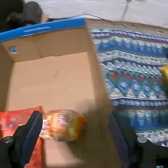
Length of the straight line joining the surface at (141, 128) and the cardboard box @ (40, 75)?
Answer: Approximately 26.9 cm
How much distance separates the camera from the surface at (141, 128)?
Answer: Approximately 25.8 cm
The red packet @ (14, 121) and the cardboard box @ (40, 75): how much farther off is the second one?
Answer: Approximately 9.6 cm
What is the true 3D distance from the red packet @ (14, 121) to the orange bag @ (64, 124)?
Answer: Approximately 10.5 cm
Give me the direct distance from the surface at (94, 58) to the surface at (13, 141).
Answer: Approximately 19.7 cm
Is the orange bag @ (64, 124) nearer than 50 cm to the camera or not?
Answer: Yes
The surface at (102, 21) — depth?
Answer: Approximately 91.7 cm
